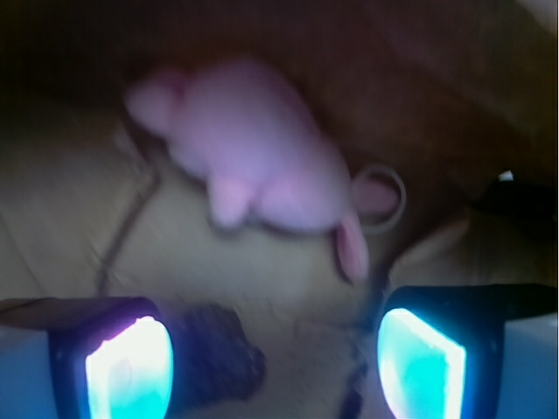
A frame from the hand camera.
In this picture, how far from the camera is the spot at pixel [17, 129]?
approximately 0.096 metres
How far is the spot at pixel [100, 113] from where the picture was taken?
approximately 0.104 metres
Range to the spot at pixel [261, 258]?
approximately 0.111 metres
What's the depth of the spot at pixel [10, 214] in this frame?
approximately 0.092 metres
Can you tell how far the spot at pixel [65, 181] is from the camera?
approximately 0.098 metres
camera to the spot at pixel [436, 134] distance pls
approximately 0.111 metres
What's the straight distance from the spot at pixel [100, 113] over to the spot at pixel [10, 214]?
approximately 0.047 metres
